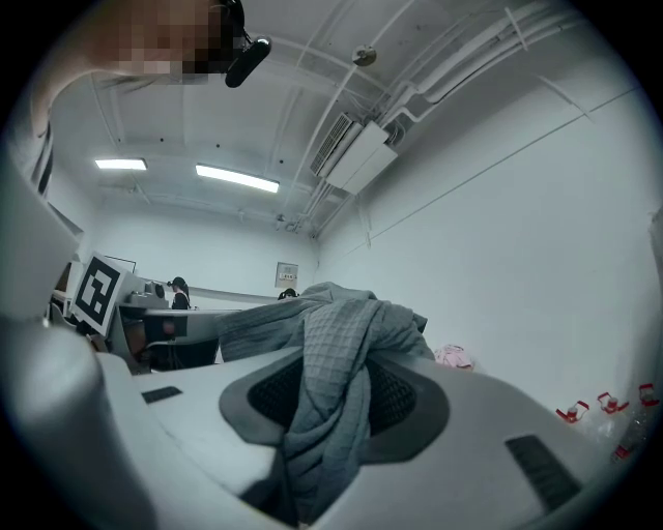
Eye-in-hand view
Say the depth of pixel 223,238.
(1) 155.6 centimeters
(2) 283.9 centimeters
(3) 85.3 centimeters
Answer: 2
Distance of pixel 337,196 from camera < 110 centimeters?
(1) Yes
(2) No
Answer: 2
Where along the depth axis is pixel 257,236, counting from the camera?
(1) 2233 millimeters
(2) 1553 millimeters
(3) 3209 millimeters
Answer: 3
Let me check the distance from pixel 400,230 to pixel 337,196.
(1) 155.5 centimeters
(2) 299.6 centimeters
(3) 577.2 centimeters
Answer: 1
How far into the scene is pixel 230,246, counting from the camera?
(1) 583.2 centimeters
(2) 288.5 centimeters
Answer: 2
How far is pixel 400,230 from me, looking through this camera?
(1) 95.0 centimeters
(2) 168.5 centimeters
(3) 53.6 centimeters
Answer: 2
